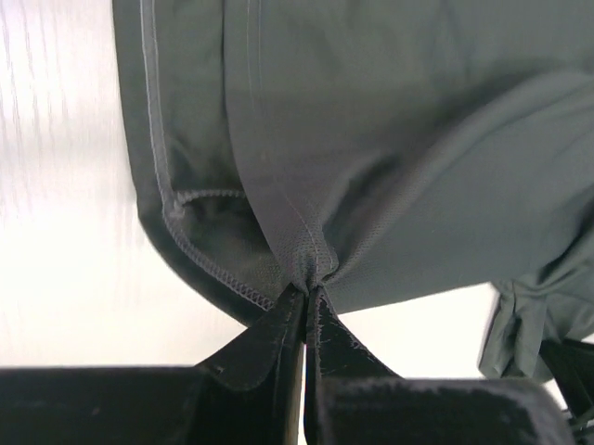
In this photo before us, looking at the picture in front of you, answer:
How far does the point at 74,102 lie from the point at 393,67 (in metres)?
0.170

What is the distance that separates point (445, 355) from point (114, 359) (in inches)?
10.45

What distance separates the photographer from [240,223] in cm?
22.5

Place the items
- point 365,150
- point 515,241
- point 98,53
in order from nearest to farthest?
point 98,53
point 365,150
point 515,241

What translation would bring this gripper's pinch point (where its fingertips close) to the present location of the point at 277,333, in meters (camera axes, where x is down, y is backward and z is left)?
(0.001, 0.052, 0.009)

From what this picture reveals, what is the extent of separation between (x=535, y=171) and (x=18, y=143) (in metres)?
0.331

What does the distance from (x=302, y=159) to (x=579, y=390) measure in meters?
0.334

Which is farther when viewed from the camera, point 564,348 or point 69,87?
point 564,348

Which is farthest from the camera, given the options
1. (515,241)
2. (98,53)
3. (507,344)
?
(507,344)

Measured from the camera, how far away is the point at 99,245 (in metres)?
0.217

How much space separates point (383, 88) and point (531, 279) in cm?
22.5

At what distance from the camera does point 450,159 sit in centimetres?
25.9

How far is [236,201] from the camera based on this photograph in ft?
0.737

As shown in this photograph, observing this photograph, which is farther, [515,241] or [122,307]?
[515,241]

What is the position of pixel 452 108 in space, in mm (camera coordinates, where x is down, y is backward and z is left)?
(-76, -255, -103)

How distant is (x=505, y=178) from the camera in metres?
0.289

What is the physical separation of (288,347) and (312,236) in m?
0.123

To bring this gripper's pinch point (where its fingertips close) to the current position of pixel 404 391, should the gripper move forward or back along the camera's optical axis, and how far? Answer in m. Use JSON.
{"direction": "back", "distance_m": 0.116}

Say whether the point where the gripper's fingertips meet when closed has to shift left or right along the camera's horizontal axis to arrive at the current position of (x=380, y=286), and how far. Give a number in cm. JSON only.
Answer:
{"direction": "right", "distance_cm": 5.6}

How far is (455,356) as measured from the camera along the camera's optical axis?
1.150ft

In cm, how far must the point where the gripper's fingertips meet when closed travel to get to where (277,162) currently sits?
10.1

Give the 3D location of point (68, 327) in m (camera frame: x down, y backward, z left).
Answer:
(0.057, -0.225, 0.124)

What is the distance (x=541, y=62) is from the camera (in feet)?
0.872

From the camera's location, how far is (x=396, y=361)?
1.066 feet

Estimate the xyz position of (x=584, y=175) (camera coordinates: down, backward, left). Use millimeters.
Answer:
(-40, -317, -243)

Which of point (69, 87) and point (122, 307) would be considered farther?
point (122, 307)

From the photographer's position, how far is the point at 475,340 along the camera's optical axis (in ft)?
1.159
